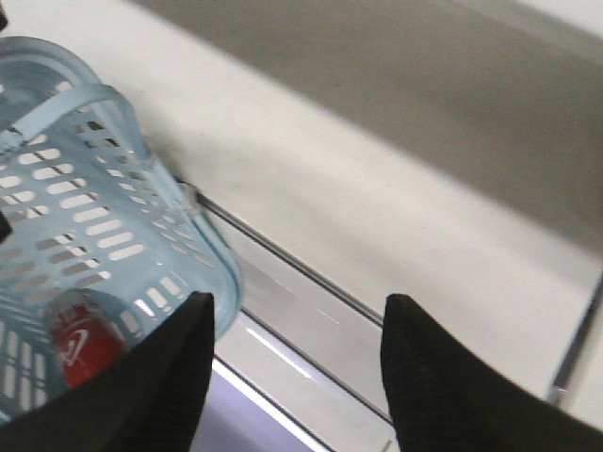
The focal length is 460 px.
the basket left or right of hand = Left.
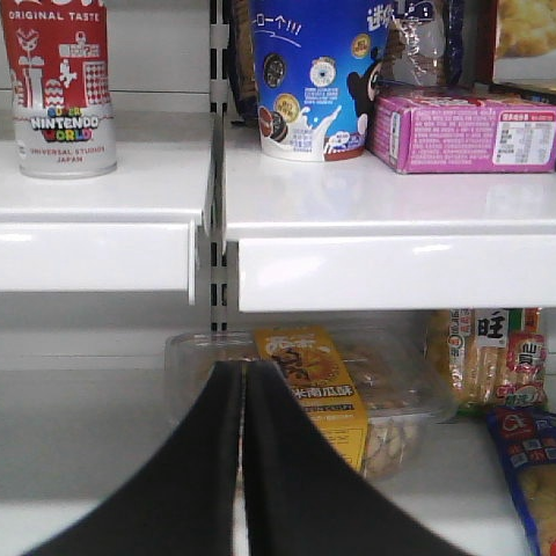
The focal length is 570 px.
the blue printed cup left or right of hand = Right.
